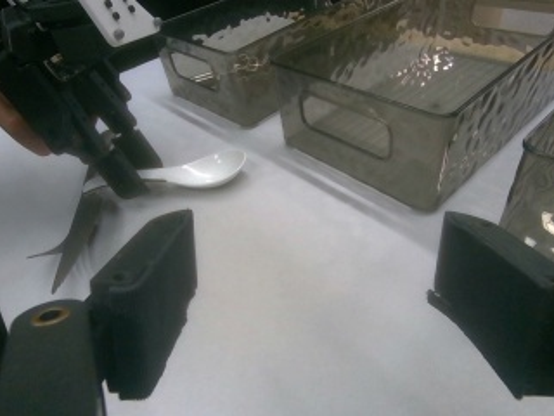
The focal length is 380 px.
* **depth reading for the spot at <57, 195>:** 0.333 meters.
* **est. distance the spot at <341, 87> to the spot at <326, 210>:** 0.085 meters.
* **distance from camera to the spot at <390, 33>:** 0.377 meters.
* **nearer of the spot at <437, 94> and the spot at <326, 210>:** The spot at <326, 210>.
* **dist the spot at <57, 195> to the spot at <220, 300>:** 0.202 meters.
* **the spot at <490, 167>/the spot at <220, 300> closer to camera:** The spot at <220, 300>.
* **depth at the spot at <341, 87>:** 0.247 meters.
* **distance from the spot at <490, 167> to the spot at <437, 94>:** 0.119 meters.
